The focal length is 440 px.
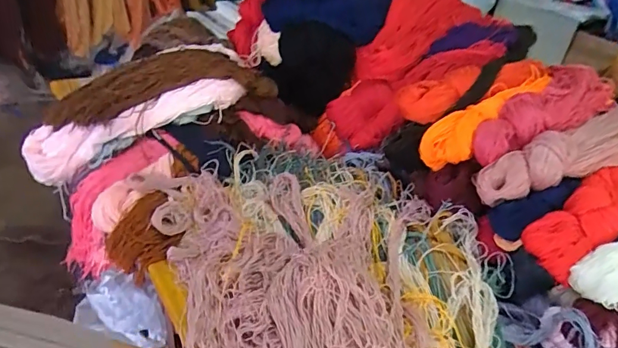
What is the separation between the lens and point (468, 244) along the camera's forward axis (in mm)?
597

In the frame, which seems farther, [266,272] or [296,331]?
[266,272]

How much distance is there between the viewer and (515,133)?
23.51 inches

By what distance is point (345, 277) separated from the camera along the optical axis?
0.532m

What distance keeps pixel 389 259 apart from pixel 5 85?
2.219 meters

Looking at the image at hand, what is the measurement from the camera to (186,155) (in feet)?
2.432

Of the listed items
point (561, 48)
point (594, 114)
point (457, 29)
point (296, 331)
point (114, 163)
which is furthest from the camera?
point (561, 48)

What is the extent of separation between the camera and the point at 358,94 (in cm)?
78.0

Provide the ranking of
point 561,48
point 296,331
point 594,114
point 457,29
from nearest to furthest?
point 296,331 < point 594,114 < point 457,29 < point 561,48

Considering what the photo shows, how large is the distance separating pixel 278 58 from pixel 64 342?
797 millimetres

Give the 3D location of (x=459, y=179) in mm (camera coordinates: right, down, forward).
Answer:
(206, 8, 609)

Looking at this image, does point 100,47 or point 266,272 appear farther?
point 100,47

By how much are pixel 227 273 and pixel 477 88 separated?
0.455m

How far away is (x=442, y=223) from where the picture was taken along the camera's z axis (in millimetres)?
614

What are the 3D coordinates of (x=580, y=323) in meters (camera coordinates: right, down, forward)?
(0.286, 0.158, 0.467)

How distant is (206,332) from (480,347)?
322 millimetres

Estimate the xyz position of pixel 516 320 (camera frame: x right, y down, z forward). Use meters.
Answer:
(0.261, 0.185, 0.559)

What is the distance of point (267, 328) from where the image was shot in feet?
1.720

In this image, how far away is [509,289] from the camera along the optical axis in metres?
0.566

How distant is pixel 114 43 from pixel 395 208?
85.86 inches

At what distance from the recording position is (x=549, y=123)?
0.595 m

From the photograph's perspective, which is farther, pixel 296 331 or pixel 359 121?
pixel 359 121

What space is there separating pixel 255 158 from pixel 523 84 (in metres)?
0.443
